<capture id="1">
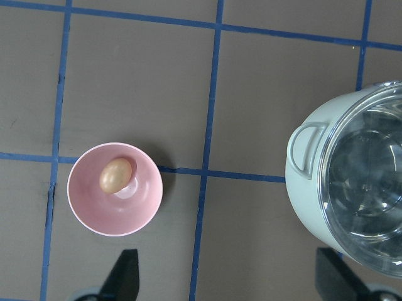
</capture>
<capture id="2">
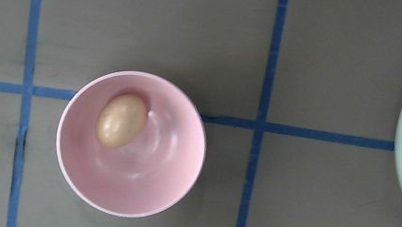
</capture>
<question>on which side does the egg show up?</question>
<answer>Left</answer>
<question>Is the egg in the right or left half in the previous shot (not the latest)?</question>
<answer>Left</answer>
